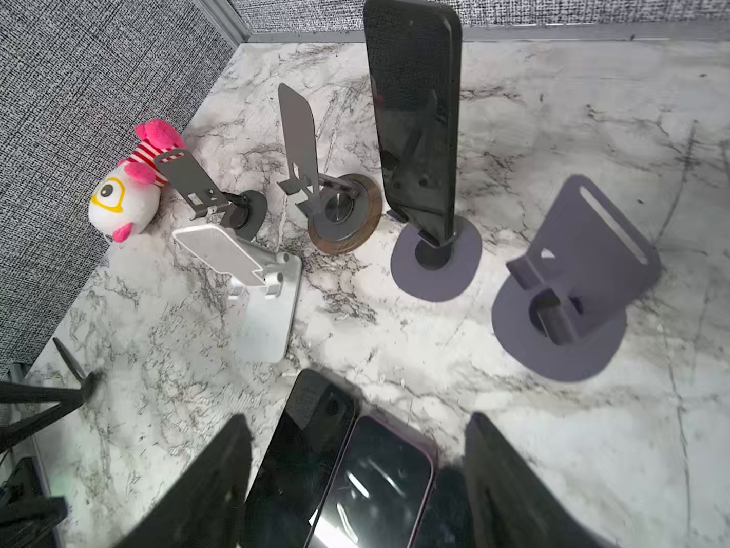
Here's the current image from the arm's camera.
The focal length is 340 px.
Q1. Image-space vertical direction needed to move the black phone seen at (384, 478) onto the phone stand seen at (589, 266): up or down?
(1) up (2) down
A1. 1

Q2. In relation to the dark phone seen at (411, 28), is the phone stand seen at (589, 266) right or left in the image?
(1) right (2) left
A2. 1

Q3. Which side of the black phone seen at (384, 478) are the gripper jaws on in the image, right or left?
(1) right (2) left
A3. 2

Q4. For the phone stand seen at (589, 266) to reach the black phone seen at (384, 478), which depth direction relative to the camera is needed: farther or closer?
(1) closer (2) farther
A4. 2

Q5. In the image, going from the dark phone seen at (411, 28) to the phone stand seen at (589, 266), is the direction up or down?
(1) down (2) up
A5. 1

